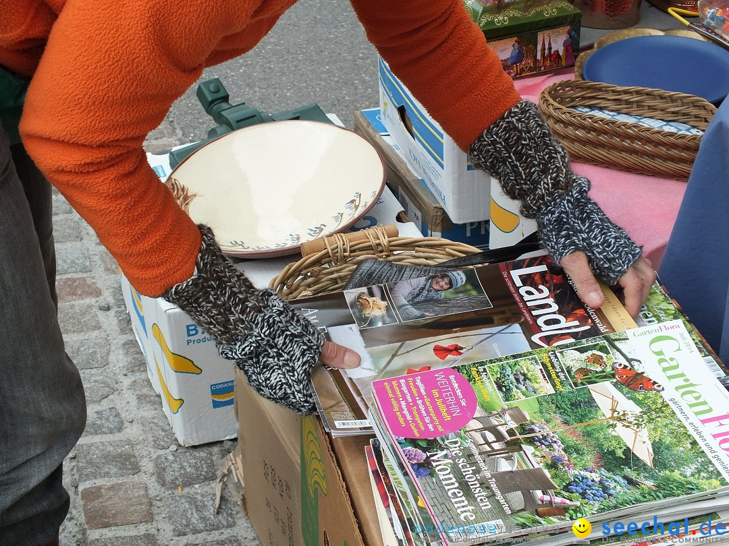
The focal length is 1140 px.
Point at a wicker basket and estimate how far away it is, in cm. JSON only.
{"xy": [358, 251], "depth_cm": 116.5}
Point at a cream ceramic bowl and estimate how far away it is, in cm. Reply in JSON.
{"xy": [279, 185], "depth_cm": 144.2}
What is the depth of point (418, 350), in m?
0.980
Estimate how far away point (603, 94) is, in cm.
132.2
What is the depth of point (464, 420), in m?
0.900
